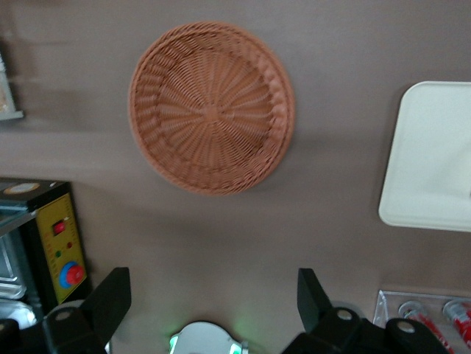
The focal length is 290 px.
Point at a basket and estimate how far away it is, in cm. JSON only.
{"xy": [212, 106], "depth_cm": 53.2}
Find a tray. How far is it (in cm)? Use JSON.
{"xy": [433, 155], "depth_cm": 50.6}
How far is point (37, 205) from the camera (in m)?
0.55
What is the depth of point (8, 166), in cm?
65.4
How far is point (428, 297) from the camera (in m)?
0.60
